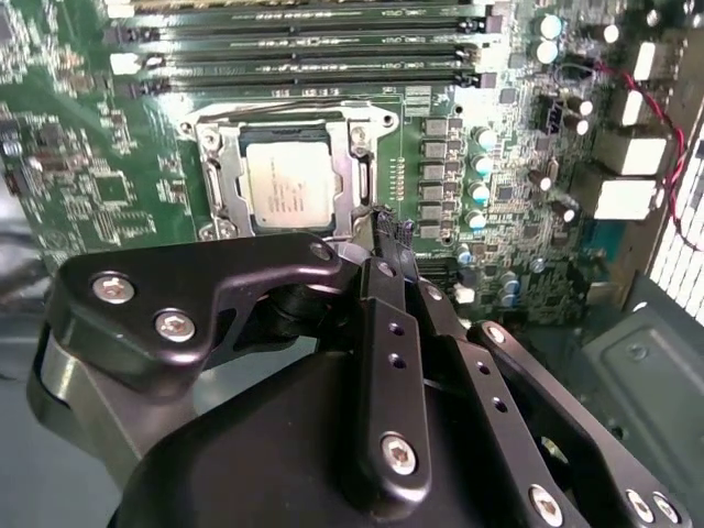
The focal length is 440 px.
From the camera's viewpoint, the farther of the green motherboard at pixel (100, 193) and the point at (642, 57) is the green motherboard at pixel (100, 193).
The range from the camera to the cpu cover at pixel (220, 177) is 8.2 inches.
For the point at (418, 141) versus the point at (605, 504), closer to the camera is the point at (605, 504).
From where the picture was taken, the point at (449, 386) is about 3.8 inches away.
Looking through the camera, the point at (42, 305) is about 10.8 inches away.
Between the cpu cover at pixel (220, 177) and the green motherboard at pixel (100, 193), the distance is 2.6 inches.
